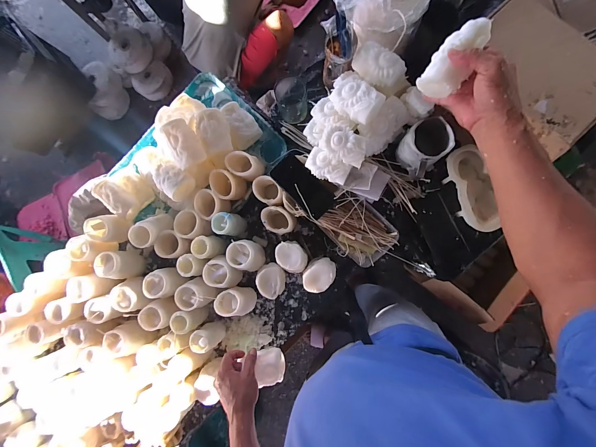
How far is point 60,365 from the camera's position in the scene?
642mm

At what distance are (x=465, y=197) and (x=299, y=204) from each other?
350mm

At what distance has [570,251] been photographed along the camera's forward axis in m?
0.324

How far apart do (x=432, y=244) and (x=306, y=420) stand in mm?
445

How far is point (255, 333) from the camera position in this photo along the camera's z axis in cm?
69.6

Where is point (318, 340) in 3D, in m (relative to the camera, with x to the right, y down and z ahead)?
(0.092, 0.540, 1.289)

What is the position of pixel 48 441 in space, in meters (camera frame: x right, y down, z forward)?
(-0.610, 0.531, 0.680)

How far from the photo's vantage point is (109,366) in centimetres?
64.3

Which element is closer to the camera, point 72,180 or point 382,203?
point 382,203

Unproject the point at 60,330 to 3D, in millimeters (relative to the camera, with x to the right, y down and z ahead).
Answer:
(-558, 250, 645)

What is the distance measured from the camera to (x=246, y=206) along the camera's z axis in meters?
0.716

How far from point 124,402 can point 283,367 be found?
0.378 m

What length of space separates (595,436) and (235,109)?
2.411 feet

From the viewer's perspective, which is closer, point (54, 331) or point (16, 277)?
point (54, 331)

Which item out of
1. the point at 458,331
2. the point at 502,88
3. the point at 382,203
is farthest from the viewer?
the point at 458,331

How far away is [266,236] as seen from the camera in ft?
2.345

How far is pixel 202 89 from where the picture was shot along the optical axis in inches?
29.25

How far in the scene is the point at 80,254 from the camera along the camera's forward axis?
2.150 ft

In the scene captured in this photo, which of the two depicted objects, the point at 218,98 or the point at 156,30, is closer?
the point at 218,98

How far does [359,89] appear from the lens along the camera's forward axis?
522 millimetres

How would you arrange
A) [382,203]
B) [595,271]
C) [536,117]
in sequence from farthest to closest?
[382,203], [536,117], [595,271]

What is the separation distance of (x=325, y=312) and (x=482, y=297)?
0.678 metres

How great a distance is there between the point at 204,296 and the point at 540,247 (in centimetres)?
60.5
